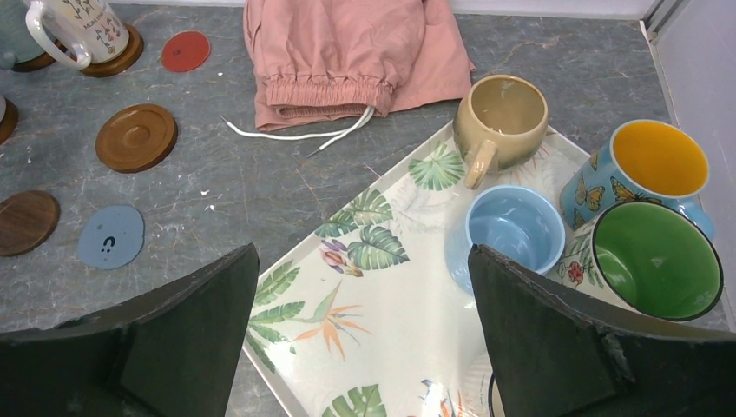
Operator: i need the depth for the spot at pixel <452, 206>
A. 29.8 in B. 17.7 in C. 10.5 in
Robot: B.
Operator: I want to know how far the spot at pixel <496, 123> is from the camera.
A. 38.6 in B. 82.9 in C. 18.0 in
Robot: C.
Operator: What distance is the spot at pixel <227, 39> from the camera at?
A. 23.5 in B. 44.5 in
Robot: A.
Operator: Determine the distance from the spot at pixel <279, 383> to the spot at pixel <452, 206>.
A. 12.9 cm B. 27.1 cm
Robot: B.
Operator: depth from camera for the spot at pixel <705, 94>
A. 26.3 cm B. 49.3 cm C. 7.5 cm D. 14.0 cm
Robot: B.
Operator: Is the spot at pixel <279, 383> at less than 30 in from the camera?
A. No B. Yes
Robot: B.
